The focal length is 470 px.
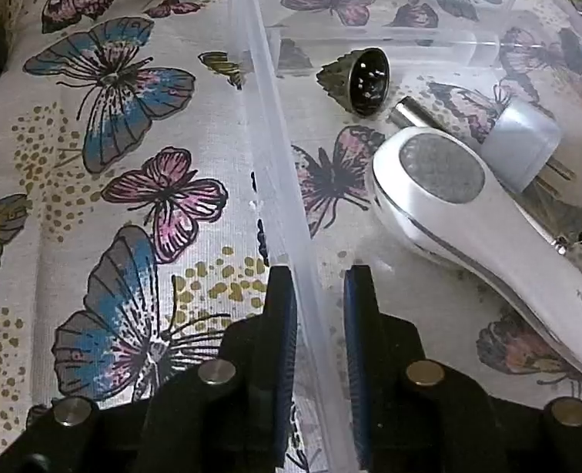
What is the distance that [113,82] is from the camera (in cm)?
21.5

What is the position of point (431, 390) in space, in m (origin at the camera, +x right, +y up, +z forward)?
(0.024, -0.027, 0.077)

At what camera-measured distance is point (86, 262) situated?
17.2 centimetres

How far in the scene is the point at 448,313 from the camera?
0.179 metres

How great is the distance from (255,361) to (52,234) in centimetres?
12.9

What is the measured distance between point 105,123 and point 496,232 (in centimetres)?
17.3

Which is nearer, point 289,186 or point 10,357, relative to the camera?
point 289,186

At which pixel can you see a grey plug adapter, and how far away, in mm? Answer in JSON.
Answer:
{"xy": [524, 136], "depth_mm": 187}

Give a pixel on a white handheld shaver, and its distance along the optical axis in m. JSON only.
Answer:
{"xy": [484, 227], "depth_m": 0.158}

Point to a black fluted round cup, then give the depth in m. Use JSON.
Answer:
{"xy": [365, 81], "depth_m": 0.209}

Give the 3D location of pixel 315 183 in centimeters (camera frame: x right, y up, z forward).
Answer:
(1.0, 2.2, 20.1)

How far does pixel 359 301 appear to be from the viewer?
0.347 feet

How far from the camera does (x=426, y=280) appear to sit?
0.184 m

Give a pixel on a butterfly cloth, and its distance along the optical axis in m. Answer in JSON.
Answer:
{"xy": [138, 127], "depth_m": 0.204}

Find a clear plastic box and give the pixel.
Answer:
(257,96)

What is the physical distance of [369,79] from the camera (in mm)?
209

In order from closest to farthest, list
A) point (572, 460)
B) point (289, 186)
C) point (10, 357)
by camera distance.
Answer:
point (572, 460)
point (289, 186)
point (10, 357)

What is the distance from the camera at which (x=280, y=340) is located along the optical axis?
0.303 feet

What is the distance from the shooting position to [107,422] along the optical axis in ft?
0.248

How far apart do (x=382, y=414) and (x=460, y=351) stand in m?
0.108

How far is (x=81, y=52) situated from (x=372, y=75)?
0.503 ft

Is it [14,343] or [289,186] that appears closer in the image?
[289,186]
